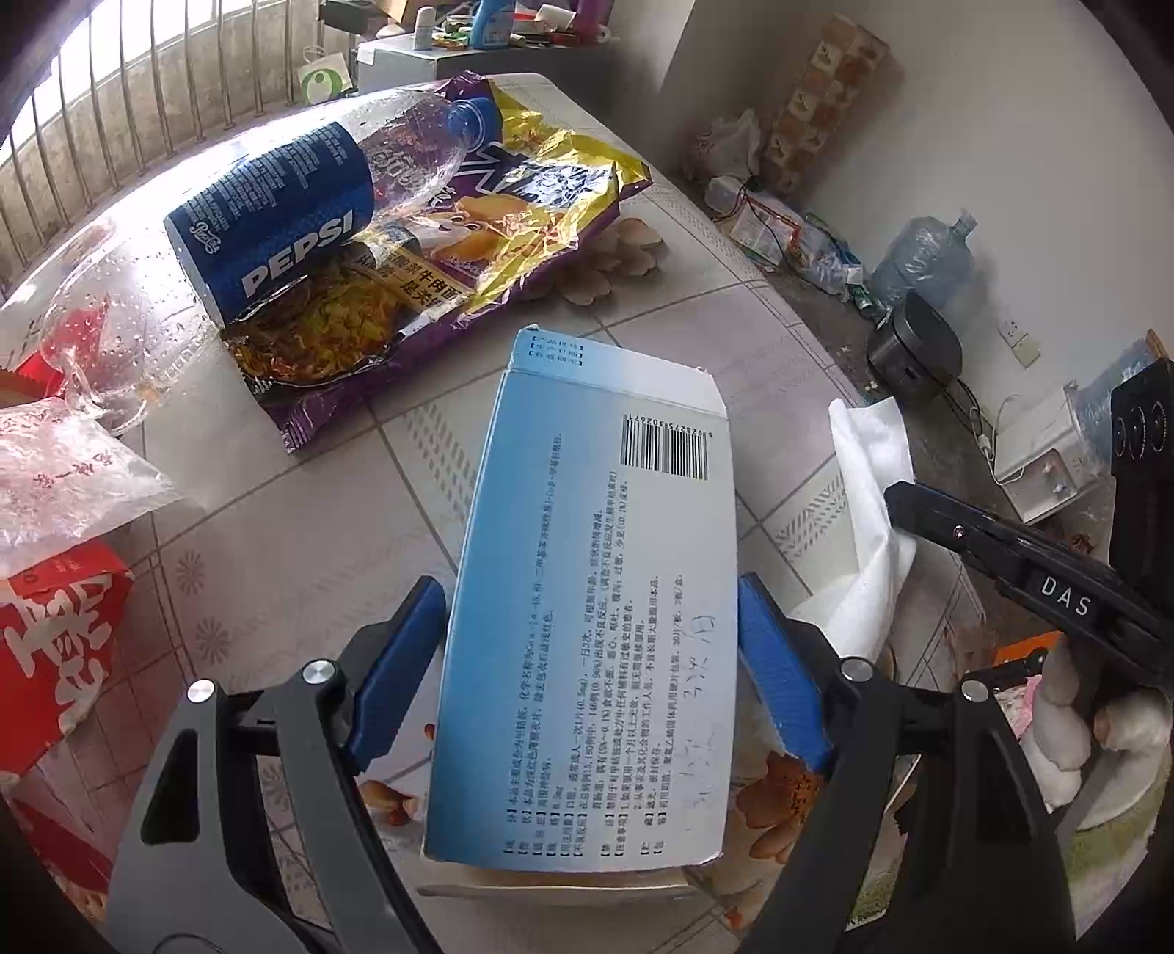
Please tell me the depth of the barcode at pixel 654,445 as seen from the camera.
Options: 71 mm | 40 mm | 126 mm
126 mm
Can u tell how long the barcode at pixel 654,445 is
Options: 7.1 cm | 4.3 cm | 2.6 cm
2.6 cm
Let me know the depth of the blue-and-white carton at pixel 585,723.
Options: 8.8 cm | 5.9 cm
8.8 cm
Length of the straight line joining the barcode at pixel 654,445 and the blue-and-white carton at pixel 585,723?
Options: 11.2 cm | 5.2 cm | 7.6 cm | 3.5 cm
7.6 cm
